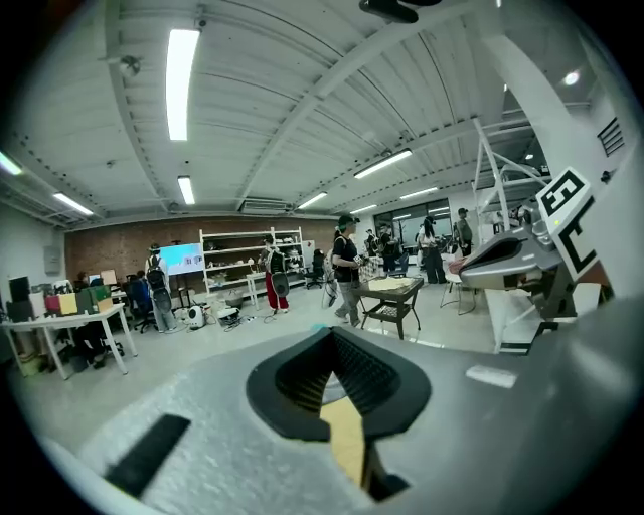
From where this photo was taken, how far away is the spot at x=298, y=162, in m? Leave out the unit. 2.69
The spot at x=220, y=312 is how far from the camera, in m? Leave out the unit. 2.31
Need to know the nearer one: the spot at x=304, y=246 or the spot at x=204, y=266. spot at x=204, y=266
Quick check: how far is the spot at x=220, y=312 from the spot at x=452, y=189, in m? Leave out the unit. 7.40
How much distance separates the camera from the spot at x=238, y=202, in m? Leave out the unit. 3.81
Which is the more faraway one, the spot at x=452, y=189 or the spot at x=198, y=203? spot at x=452, y=189
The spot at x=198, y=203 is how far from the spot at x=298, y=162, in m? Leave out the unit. 3.11
